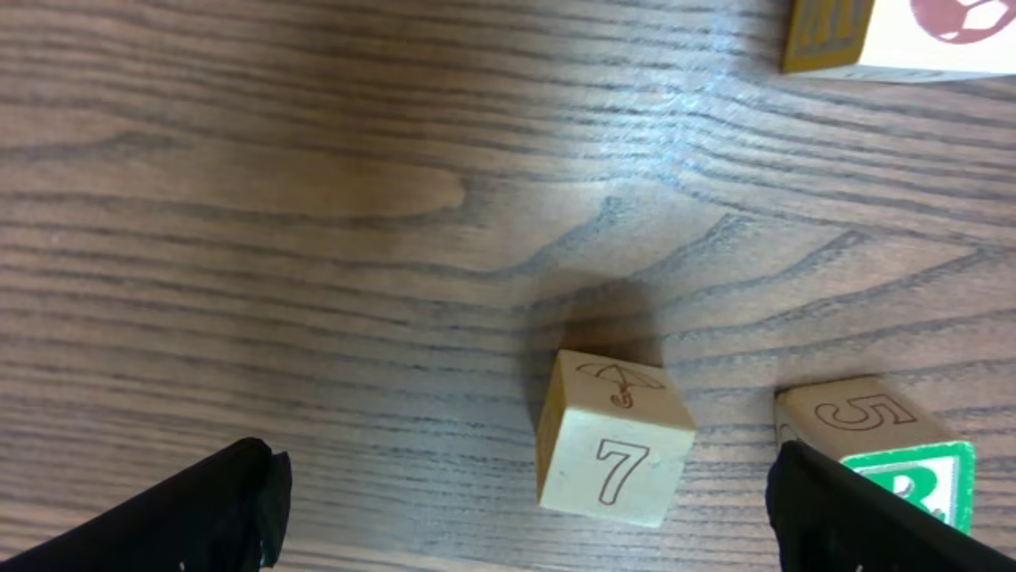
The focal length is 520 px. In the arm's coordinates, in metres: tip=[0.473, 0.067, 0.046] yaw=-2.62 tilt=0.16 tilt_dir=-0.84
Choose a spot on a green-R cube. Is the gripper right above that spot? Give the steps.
Green-R cube: at (885, 450)
Where the gripper would land: (512, 358)
Error right in the image ≈ 0.085 m
Error up in the image ≈ -0.007 m
Image right, in the arm's axes = (cos(yaw), sin(yaw)) = (cos(-2.62), sin(-2.62)) = (-0.867, -0.498)
Image up, in the arm's axes = (-sin(yaw), cos(yaw)) = (0.498, -0.867)
Move = error right * image right + error up * image up = 0.085 * (-0.867, -0.498) + (-0.007) * (0.498, -0.867) = (-0.077, -0.036) m
New position = tip + move = (0.473, 0.067) + (-0.077, -0.036) = (0.396, 0.031) m
Distance to move = sqrt((-0.077)^2 + (-0.036)^2) = 0.085 m
Lined up (within 0.02 m)? 0.085 >= 0.02, so no
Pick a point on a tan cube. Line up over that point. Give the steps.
Tan cube: at (618, 437)
Where the gripper would land: (512, 358)
Error right in the image ≈ 0.024 m
Error up in the image ≈ -0.005 m
Image right, in the arm's axes = (cos(yaw), sin(yaw)) = (cos(-2.62), sin(-2.62)) = (-0.867, -0.498)
Image up, in the arm's axes = (-sin(yaw), cos(yaw)) = (0.498, -0.867)
Move = error right * image right + error up * image up = 0.024 * (-0.867, -0.498) + (-0.005) * (0.498, -0.867) = (-0.023, -0.008) m
New position = tip + move = (0.473, 0.067) + (-0.023, -0.008) = (0.450, 0.059) m
Distance to move = sqrt((-0.023)^2 + (-0.008)^2) = 0.024 m
Lined up already (within 0.02 m)? 0.024 >= 0.02, so no
